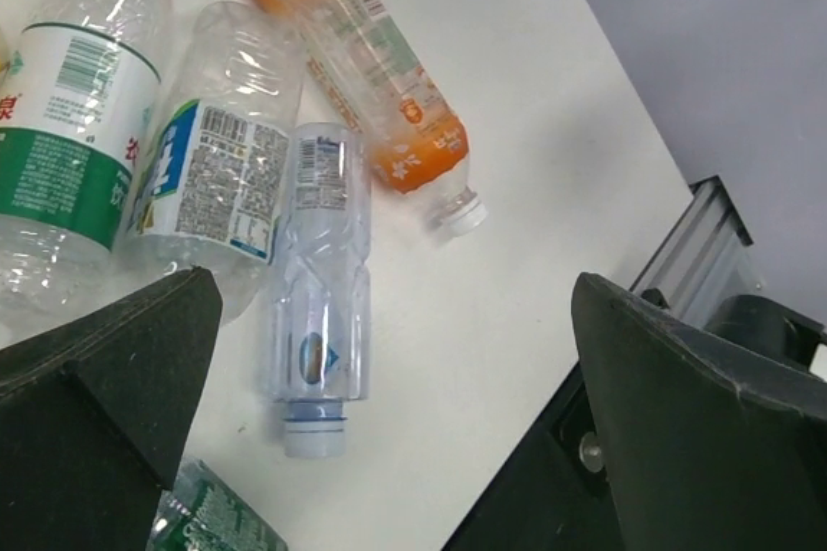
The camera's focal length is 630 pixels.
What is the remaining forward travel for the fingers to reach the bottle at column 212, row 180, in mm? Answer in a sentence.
The axial distance from the jaws to the bottle at column 212, row 180 is 113 mm.

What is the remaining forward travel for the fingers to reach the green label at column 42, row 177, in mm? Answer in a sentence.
The axial distance from the jaws to the green label at column 42, row 177 is 87 mm.

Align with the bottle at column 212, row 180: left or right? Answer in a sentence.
Relative to the gripper, the bottle at column 212, row 180 is on the left.

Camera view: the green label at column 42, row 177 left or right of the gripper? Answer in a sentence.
Measured against the claw, the green label at column 42, row 177 lies left.

